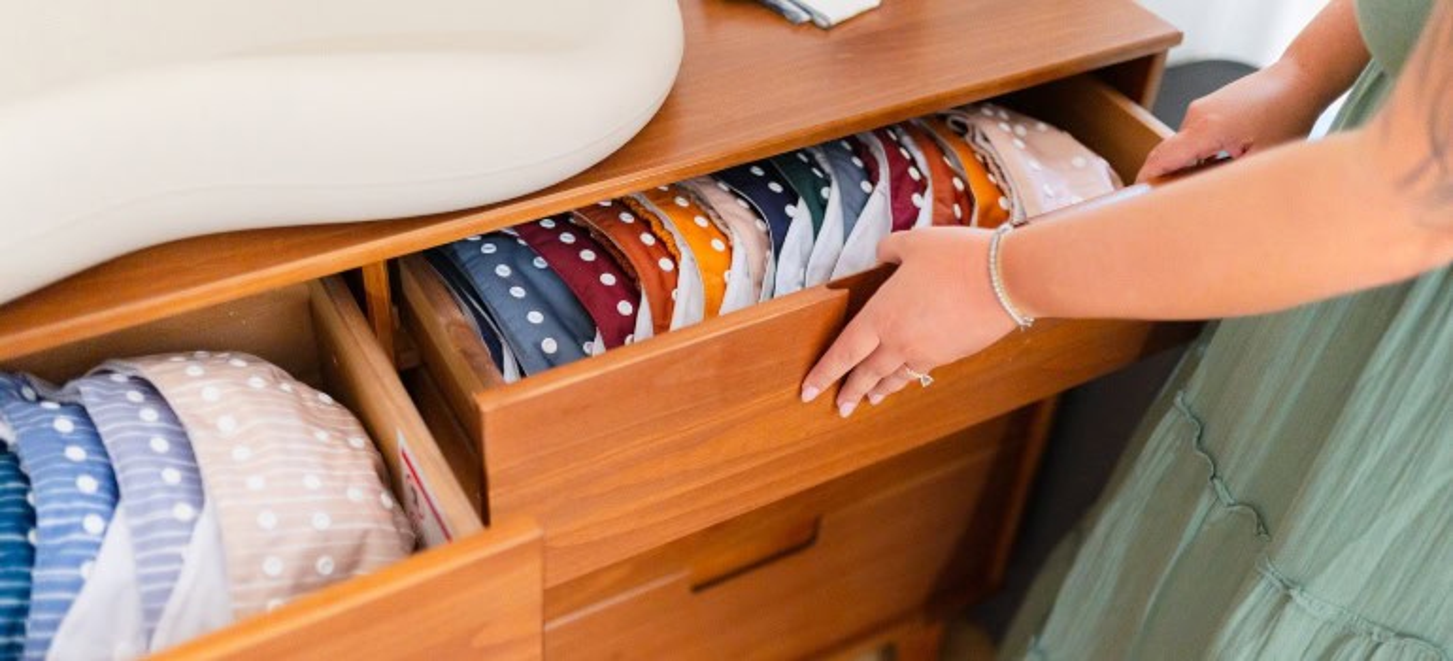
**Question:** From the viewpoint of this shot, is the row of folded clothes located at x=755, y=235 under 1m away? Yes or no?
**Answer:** no

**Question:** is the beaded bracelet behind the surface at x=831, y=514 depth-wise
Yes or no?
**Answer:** no

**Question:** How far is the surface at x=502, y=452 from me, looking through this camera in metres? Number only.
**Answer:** 1.17

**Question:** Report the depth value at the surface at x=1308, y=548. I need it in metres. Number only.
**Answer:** 1.29

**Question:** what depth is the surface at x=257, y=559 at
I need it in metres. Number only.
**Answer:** 1.17

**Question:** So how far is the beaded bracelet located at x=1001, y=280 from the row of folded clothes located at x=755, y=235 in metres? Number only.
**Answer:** 0.25

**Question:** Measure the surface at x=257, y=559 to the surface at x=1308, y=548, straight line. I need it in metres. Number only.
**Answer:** 0.65

